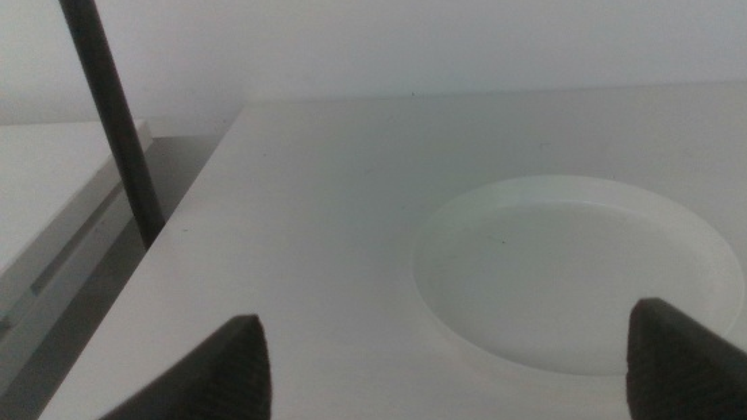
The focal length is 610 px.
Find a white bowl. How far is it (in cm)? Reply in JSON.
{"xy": [581, 269], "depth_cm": 38.1}
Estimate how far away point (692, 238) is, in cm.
39.7
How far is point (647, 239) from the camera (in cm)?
40.4
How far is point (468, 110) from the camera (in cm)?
61.3
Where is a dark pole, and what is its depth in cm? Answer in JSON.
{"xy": [100, 100], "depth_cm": 39.0}
